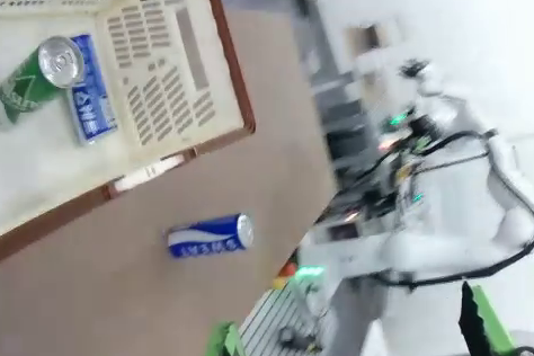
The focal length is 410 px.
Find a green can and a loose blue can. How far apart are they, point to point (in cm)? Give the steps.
Green can: at (33, 80), depth: about 28.0 cm
Loose blue can: at (208, 236), depth: about 55.1 cm
Gap across the image: about 18.1 cm
Depth gap = 55.1 - 28.0 = 27.1 cm
Straight-line distance = sqrt(gap across the image^2 + depth gap^2) = sqrt(18.1^2 + 27.1^2) = 32.6 cm
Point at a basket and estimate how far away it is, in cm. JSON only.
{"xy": [175, 55], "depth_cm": 47.4}
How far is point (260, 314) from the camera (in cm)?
103.0
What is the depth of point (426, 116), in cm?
123.1
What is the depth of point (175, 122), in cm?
50.4
